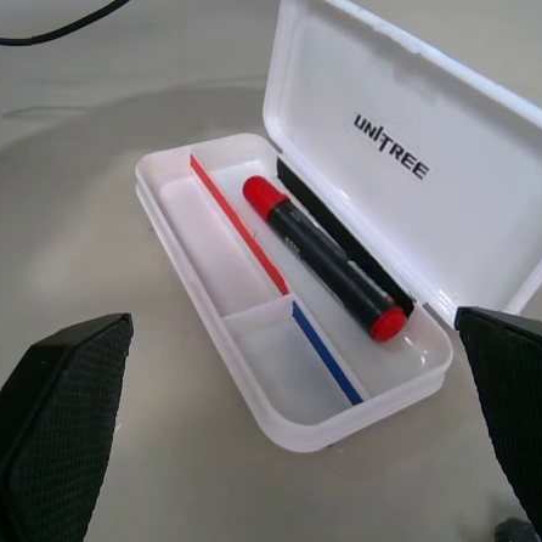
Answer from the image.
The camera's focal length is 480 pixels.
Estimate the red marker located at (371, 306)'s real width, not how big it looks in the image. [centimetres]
Somewhere near 1.9 centimetres.

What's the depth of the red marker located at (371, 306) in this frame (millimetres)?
Looks like 237 millimetres.

